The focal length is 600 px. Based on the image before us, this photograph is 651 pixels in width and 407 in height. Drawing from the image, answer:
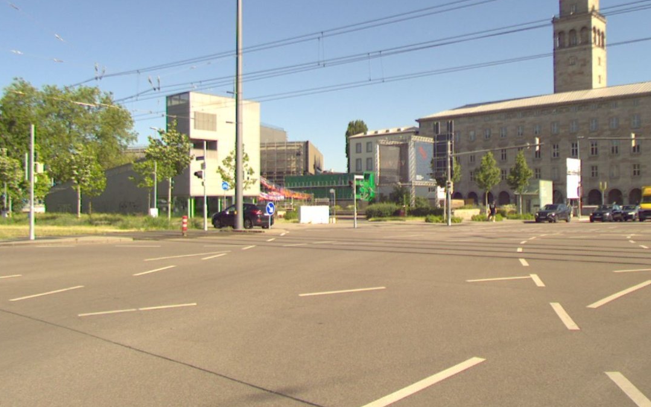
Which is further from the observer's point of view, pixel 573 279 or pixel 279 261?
pixel 279 261

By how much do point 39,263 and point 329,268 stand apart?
760 cm

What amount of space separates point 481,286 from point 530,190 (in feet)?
198

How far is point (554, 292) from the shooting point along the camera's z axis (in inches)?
341

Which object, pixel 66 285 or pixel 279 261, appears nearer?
pixel 66 285

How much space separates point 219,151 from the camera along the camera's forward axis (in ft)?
221

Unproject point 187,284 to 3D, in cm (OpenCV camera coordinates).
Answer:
(-236, 136, 1062)

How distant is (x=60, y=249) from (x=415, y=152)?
49311mm

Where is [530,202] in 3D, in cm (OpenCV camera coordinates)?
(2322, -12, 6664)

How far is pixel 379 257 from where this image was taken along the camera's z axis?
14475mm

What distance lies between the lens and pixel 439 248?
1705 centimetres

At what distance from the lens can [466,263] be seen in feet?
41.6

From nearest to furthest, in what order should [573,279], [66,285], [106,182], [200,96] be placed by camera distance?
1. [573,279]
2. [66,285]
3. [200,96]
4. [106,182]

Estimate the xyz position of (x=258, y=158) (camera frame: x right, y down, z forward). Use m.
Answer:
(-7.80, -5.12, 71.35)

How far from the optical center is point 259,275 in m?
11.5

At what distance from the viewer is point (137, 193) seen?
71986mm

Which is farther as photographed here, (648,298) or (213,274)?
(213,274)

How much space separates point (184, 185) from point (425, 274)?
56695 mm

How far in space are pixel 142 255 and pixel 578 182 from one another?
186 ft

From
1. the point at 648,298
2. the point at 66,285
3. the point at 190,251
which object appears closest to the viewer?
the point at 648,298

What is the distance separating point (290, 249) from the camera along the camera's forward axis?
1761 cm

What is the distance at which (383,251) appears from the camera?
16.5 meters

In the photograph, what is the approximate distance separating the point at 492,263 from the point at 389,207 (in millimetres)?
48899
